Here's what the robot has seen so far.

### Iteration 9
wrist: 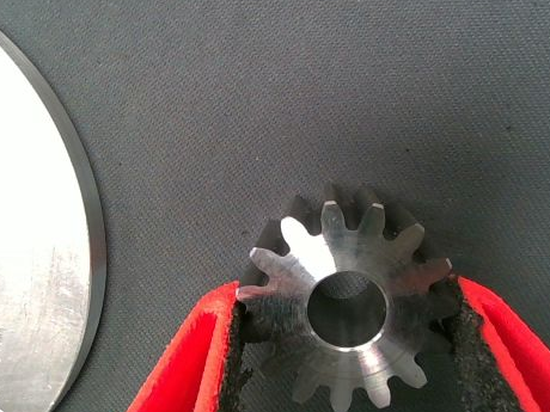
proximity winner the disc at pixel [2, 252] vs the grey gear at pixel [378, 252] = grey gear
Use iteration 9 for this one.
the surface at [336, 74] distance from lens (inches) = 4.0
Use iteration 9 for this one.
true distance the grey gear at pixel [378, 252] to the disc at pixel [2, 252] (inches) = 3.4

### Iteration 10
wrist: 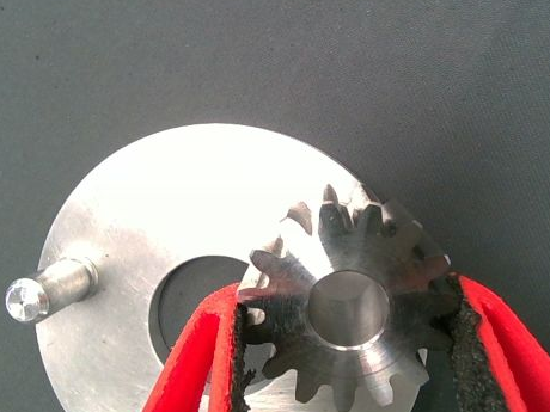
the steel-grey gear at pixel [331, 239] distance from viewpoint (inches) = 3.3
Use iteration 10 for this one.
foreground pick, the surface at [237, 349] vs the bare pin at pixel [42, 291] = surface at [237, 349]
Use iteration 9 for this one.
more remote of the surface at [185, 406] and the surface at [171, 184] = surface at [171, 184]
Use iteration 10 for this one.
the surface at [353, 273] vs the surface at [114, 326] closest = surface at [353, 273]
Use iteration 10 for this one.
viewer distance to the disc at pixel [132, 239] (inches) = 6.3
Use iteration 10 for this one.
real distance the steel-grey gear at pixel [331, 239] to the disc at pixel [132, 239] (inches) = 3.7
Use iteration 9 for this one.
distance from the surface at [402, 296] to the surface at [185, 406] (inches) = 1.7
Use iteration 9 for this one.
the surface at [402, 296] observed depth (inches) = 3.3
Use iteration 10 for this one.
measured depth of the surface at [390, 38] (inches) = 5.5
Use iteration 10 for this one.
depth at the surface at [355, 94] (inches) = 5.7
